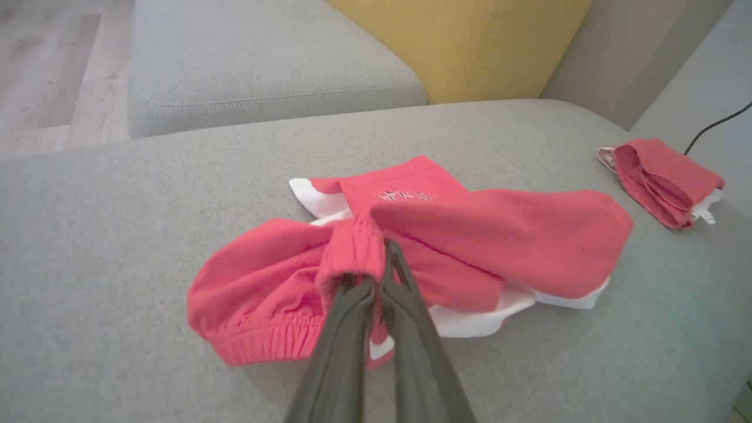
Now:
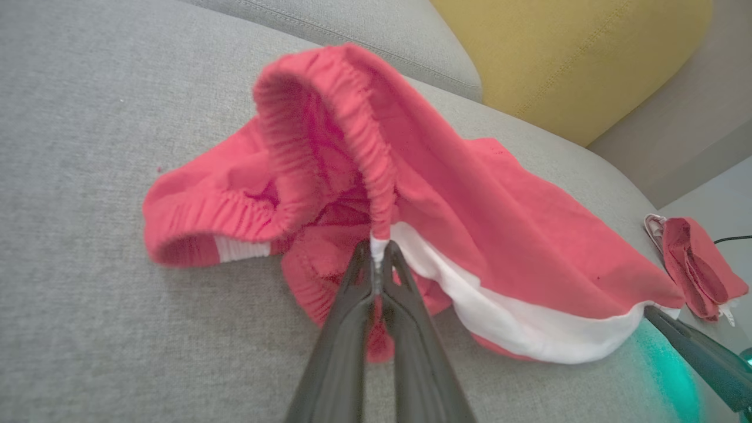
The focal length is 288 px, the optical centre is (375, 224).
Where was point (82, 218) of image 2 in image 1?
[125, 357]
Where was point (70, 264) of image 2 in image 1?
[128, 390]
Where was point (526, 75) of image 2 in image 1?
[455, 56]
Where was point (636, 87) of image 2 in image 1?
[562, 24]
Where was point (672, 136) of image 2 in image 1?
[616, 53]
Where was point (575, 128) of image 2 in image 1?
[521, 82]
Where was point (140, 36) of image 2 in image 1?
[115, 197]
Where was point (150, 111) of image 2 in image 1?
[142, 259]
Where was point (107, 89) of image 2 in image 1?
[108, 255]
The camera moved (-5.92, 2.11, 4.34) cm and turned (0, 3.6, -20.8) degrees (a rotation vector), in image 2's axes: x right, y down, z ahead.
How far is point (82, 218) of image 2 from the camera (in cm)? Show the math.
Match in image 1: (125, 357)
Lens distortion: too large to triangulate
Estimated depth ≈ 10.7 cm
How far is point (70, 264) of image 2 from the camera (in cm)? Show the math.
Match in image 1: (128, 390)
Lens distortion: too large to triangulate
Estimated depth ≈ 9.8 cm
